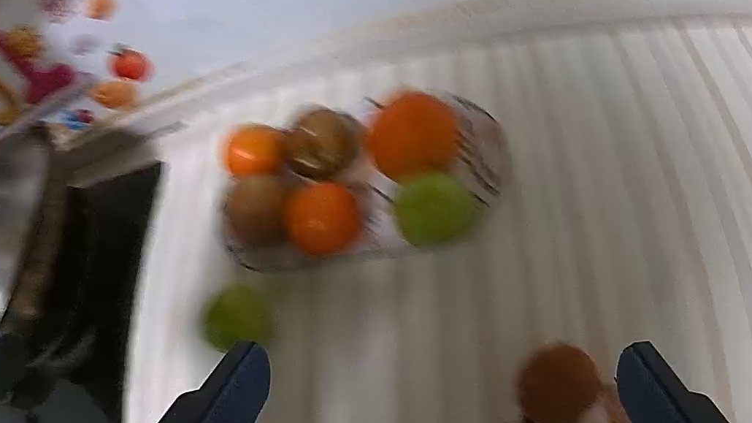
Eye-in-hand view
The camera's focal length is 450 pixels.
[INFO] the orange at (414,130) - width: 73mm
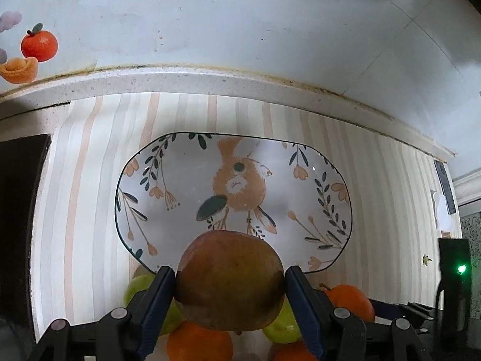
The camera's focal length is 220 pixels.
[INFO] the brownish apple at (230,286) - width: 54mm
